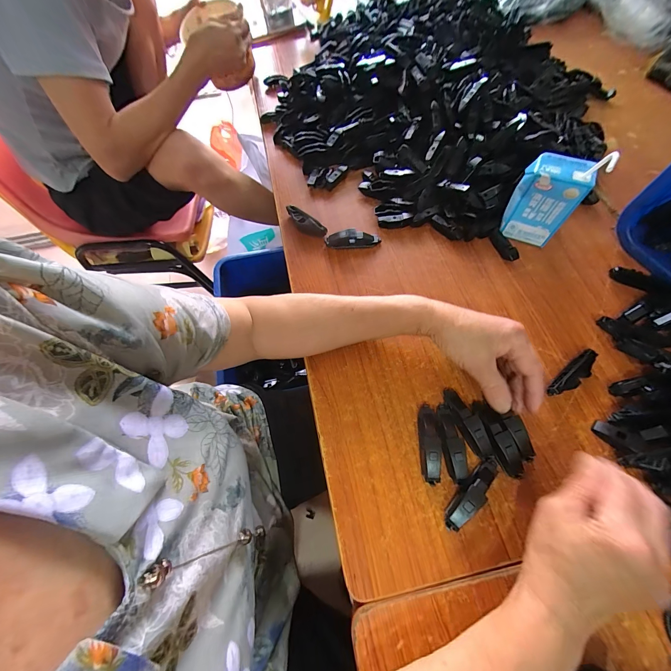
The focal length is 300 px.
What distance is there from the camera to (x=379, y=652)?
10.34 inches

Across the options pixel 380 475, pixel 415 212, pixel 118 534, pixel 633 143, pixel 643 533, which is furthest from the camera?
pixel 633 143

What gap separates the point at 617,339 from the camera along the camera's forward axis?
373 millimetres

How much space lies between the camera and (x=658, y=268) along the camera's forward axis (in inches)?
16.07

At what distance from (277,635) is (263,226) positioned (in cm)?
90.2

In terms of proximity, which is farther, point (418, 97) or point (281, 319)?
point (418, 97)

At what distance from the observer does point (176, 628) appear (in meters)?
0.18

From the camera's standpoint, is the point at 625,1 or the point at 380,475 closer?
the point at 380,475

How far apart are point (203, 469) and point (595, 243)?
1.933 feet

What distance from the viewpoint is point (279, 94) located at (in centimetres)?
61.2

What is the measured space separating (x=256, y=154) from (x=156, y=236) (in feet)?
1.05

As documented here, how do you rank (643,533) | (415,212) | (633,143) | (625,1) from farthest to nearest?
(625,1) > (633,143) > (415,212) > (643,533)

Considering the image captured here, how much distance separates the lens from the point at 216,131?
110.9 cm

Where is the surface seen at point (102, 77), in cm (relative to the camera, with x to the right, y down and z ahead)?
(-34.1, -37.7, 44.2)

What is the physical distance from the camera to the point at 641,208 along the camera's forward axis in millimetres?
406

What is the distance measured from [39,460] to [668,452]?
0.50 metres

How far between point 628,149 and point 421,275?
471 mm

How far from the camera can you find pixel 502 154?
1.500 ft

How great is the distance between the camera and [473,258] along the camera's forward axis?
439mm

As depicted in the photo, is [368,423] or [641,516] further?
[368,423]

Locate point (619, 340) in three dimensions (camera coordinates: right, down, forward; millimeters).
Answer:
(350, 6, 372)

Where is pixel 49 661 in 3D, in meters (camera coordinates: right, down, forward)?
(-0.121, 0.138, 0.128)

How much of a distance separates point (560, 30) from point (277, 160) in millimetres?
770
